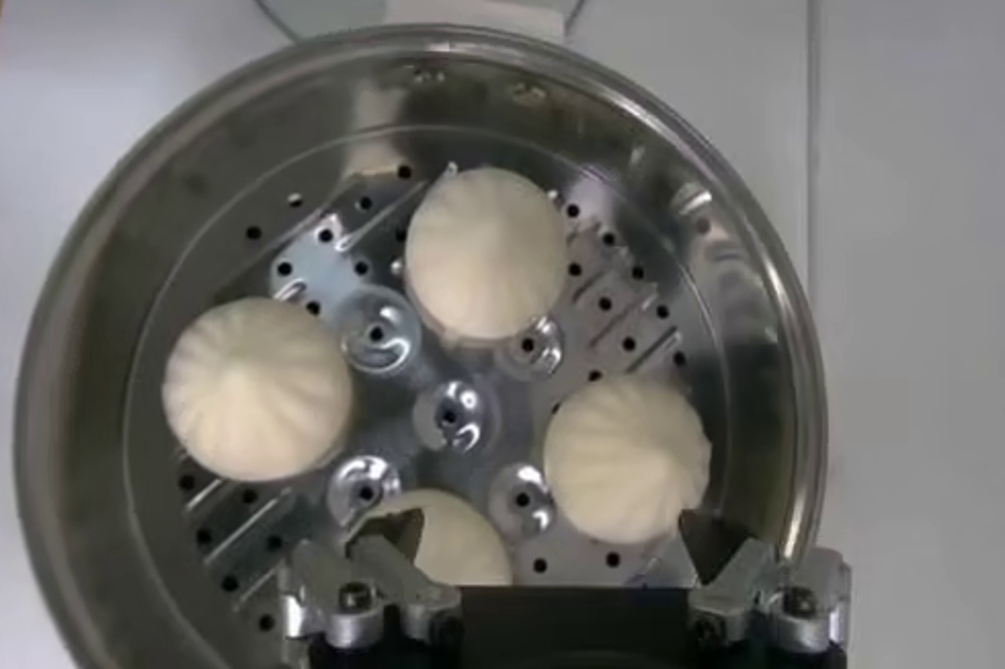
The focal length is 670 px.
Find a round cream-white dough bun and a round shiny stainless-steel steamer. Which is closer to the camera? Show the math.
Round cream-white dough bun: at (257, 376), depth ~ 25.9 cm
Round shiny stainless-steel steamer: at (257, 202), depth ~ 31.7 cm
Comparison: 25.9 < 31.7
Closer: round cream-white dough bun
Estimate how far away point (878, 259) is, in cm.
53.2
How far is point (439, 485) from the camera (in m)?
0.313
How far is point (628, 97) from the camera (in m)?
0.276
